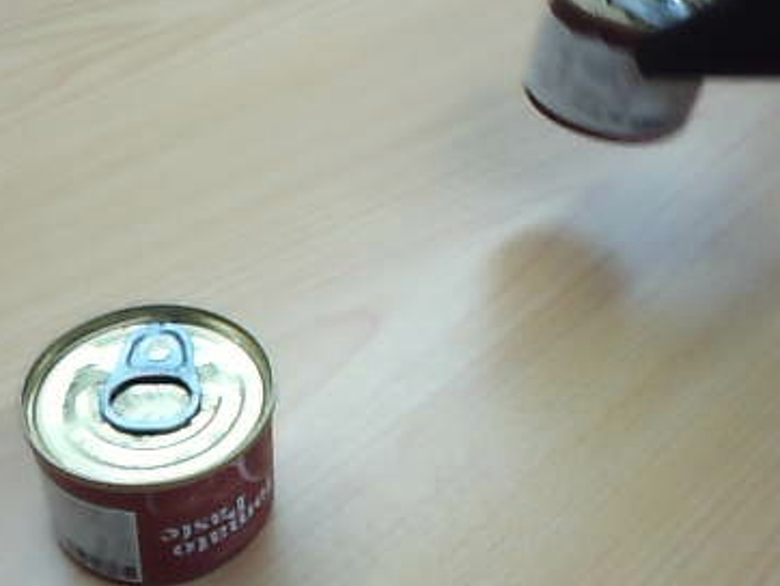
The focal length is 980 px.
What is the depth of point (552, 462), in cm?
25.2
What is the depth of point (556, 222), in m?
0.33
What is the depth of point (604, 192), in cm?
34.4
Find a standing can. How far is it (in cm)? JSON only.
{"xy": [156, 444], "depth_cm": 20.3}
